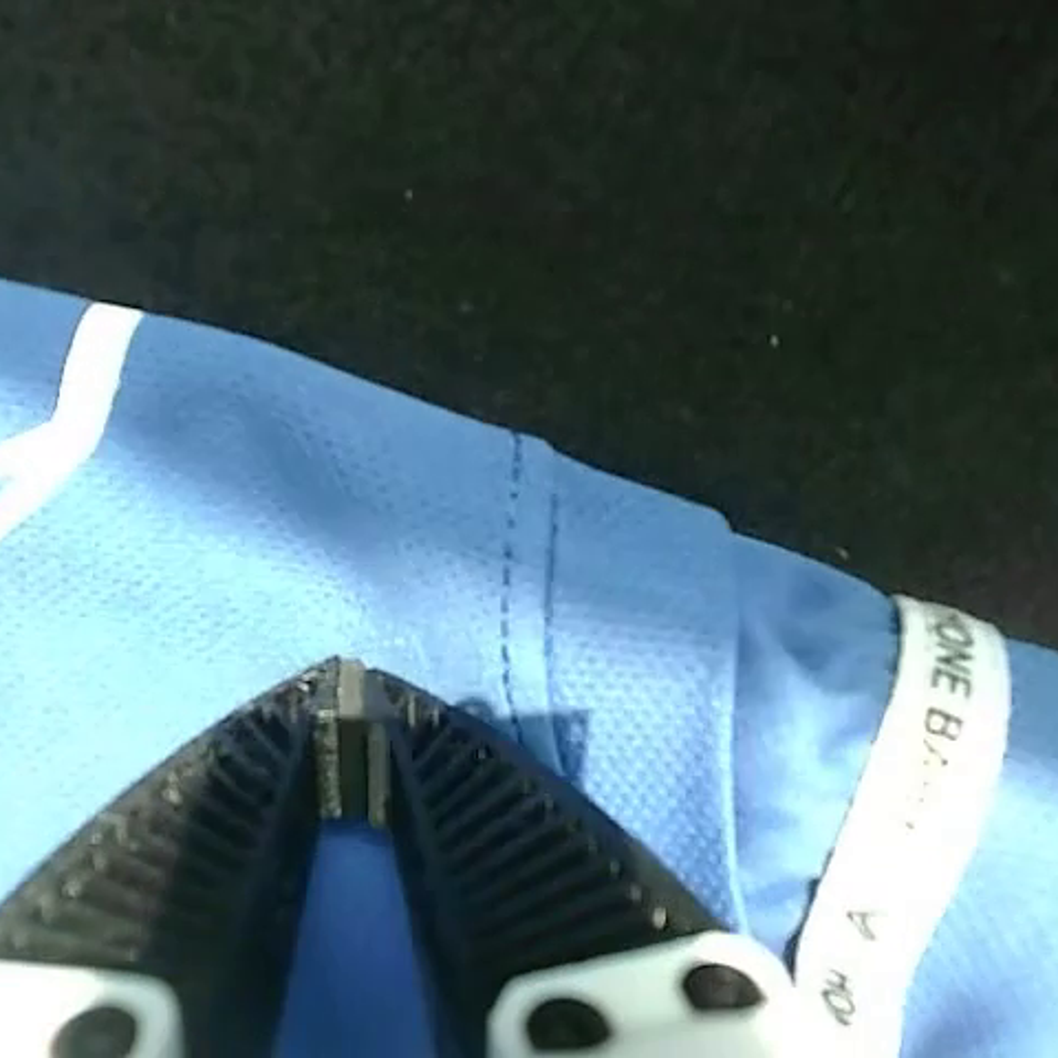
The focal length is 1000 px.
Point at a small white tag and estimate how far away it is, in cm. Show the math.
Pixel: (920, 810)
Opposite edges: (846, 818), (971, 854)
Apparent size = √((971 - 846)² + (854 - 818)²) = 130 px
Real size ≈ 1.6 cm
Distance = focal length · real size / apparent size = 1000 · 1.6 / 130 = 12.3 cm
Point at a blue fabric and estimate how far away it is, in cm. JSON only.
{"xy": [272, 516], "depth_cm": 12.3}
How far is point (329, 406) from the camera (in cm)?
12.3
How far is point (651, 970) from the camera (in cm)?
7.8
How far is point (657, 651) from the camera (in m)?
0.12
